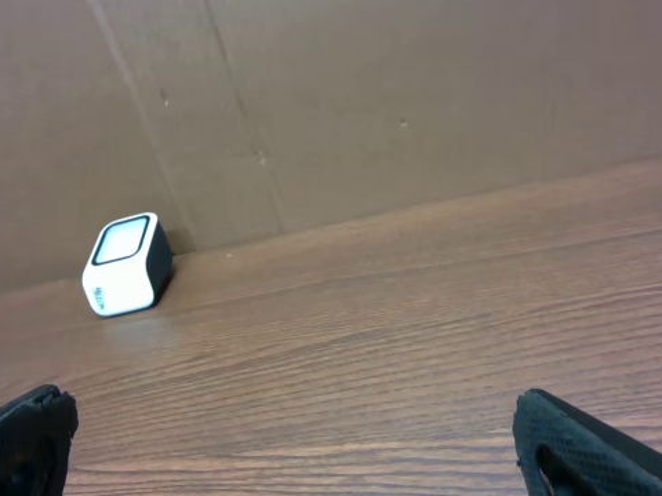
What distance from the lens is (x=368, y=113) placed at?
566 mm

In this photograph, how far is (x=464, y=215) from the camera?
56.0 cm

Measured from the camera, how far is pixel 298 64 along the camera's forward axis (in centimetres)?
54.4

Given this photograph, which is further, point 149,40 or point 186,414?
point 149,40

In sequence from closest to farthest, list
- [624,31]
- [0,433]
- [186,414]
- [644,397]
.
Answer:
[0,433]
[644,397]
[186,414]
[624,31]

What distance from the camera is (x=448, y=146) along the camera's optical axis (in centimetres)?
57.8

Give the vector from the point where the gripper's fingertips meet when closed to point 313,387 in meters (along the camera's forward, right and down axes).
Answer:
(0.266, -0.008, 0.078)

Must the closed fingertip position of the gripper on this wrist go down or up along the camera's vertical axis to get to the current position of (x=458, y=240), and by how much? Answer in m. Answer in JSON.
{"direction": "up", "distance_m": 0.043}

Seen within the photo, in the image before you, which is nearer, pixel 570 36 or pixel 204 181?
pixel 570 36

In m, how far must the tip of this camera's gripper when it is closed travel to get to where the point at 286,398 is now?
0.28

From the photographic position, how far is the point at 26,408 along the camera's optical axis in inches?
3.01

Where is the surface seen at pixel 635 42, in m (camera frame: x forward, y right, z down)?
(0.507, 0.332, -0.226)

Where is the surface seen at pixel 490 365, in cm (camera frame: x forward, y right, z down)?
(33.6, 11.6, 8.7)

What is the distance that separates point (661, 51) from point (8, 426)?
0.65 m

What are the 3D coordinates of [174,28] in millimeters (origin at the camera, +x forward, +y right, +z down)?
(534, -193, -270)

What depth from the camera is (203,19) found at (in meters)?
0.53

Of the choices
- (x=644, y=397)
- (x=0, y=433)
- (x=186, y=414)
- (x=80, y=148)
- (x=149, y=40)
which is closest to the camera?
(x=0, y=433)

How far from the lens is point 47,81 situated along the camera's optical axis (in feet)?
1.90

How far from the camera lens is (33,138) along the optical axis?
2.040 ft

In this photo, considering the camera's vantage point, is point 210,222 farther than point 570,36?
Yes

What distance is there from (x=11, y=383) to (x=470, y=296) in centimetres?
50.3

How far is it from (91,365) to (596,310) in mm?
486

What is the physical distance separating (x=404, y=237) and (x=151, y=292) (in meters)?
0.32

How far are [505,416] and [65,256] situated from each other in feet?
2.32

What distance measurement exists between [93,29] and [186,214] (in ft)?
0.88

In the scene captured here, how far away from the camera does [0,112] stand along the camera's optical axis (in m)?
0.61

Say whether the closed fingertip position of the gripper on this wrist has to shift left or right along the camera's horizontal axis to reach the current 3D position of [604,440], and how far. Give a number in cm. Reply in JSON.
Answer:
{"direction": "right", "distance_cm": 4.9}
